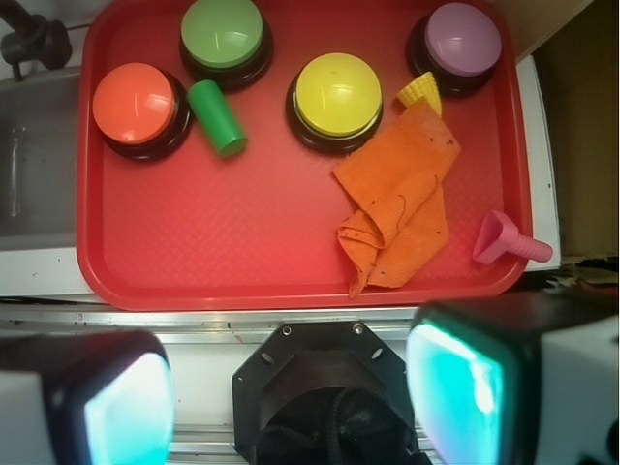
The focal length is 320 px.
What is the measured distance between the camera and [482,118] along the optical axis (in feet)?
0.96

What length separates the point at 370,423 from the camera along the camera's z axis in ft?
0.64

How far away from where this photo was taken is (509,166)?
285 millimetres

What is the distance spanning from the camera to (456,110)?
0.29m

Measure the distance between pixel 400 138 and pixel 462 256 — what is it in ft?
0.39

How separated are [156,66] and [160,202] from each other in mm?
130

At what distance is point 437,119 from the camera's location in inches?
10.29

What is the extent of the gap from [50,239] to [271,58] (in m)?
0.27

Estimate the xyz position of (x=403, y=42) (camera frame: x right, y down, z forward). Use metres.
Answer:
(0.103, -0.185, 0.292)

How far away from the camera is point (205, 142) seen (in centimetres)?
28.6

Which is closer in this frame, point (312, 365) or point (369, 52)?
point (312, 365)

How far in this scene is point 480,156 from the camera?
29.0 centimetres

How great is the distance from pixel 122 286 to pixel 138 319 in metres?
0.03

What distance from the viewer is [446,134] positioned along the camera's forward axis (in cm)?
26.2

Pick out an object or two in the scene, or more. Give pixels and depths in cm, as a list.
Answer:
- cylinder [217,118]: 26.1 cm
- orange button [135,102]: 25.8 cm
- green button [223,34]: 26.0 cm

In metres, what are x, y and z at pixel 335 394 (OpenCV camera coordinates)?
(0.025, 0.097, 0.194)
